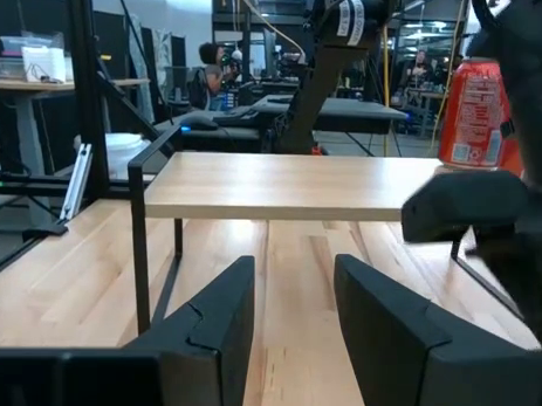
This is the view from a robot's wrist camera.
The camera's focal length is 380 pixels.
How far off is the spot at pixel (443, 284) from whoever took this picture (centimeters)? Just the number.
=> 48.3
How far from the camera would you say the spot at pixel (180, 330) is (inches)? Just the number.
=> 2.5
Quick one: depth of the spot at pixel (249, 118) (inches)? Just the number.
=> 44.9
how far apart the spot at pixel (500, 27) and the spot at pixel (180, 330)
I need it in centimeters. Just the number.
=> 25.0
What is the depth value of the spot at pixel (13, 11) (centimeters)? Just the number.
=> 227.0
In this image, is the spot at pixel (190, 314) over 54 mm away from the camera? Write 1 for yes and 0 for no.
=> 1
